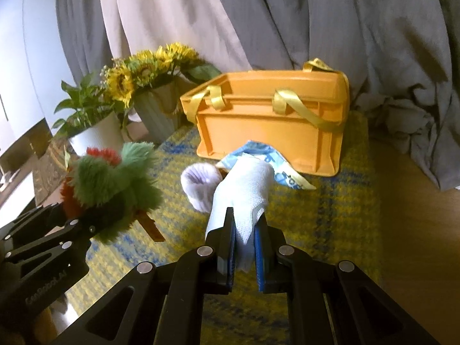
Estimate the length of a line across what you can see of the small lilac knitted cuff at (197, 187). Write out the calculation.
True size ≈ 7.0 cm
Edges: (191, 204), (207, 162)
Size in the image = √((207 - 191)² + (204 - 162)²) = 45 px
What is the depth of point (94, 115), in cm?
34.8
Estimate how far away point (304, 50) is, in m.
0.380
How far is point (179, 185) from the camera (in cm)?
35.5
